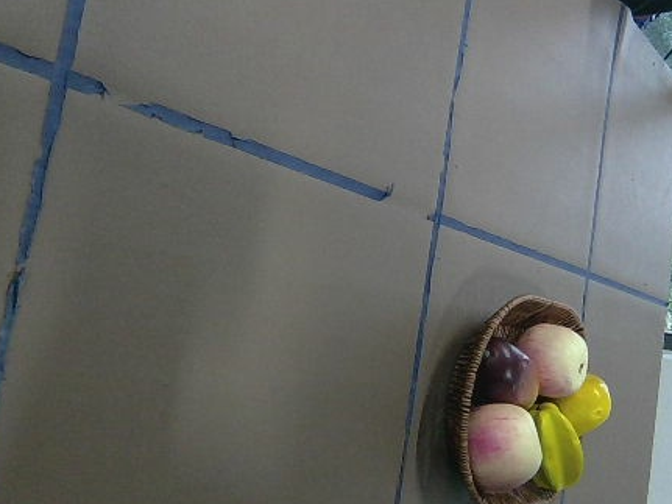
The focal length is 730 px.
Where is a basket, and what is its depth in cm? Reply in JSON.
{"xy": [519, 314], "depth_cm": 78.2}
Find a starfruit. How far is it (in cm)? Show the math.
Position in the image: (562, 467)
Endpoints: (555, 404), (559, 490)
Span in pixels = √((559 − 555)² + (490 − 404)²) = 86 px
Real span ≈ 9.4 cm
Distance from the camera = focal length × real span / span in pixels = 730 × 9.4 / 86 = 79.8 cm
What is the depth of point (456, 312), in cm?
73.1
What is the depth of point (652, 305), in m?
1.24
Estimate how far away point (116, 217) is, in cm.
42.5
